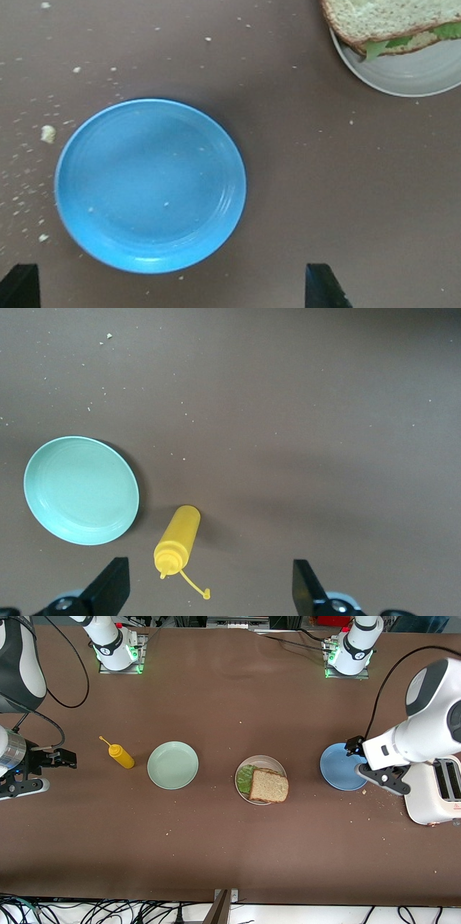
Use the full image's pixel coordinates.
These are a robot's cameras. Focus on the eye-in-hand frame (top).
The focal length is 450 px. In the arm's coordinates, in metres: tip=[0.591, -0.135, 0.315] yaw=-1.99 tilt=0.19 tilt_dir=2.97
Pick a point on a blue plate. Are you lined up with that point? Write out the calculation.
Blue plate: at (150, 184)
Where the gripper would land: (177, 80)
Error right in the image ~ -0.033 m
Error up in the image ~ -0.111 m
Image right, in the arm's axes = (cos(yaw), sin(yaw)) = (cos(-1.99), sin(-1.99)) = (-0.407, -0.913)
Image up, in the arm's axes = (-sin(yaw), cos(yaw)) = (0.913, -0.407)
Move = error right * image right + error up * image up = -0.033 * (-0.407, -0.913) + (-0.111) * (0.913, -0.407) = (-0.088, 0.075) m
Goal = tip + move = (0.591, -0.135) + (-0.088, 0.075) = (0.503, -0.060) m
Length of the move = sqrt((-0.088)**2 + 0.075**2) = 0.116 m
Lined up (within 0.02 m)? 0.116 >= 0.02, so no
